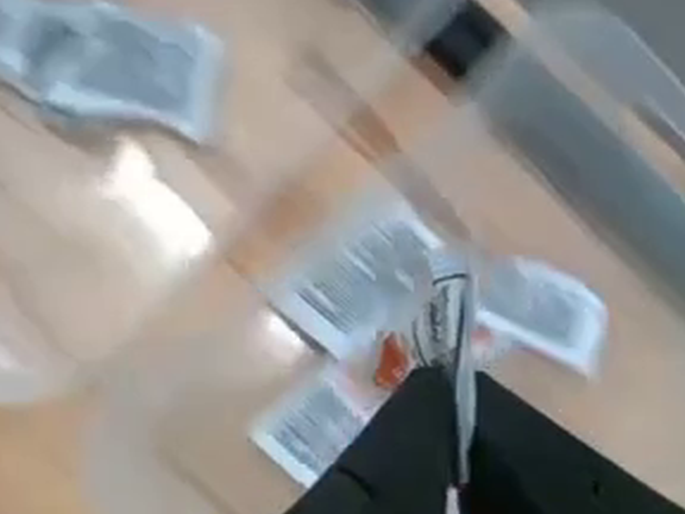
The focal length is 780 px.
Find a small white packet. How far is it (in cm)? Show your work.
Pixel: (543, 308)
Endpoints: (483, 280), (604, 338)
Size in pixels = √((604 - 483)² + (338 - 280)²) = 134 px
True size ≈ 5.0 cm
Depth = focal length × true size / size in pixels = 780 × 5.0 / 134 = 29.1 cm
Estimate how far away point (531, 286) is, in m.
0.284
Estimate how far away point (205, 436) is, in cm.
25.9
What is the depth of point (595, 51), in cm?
23.3
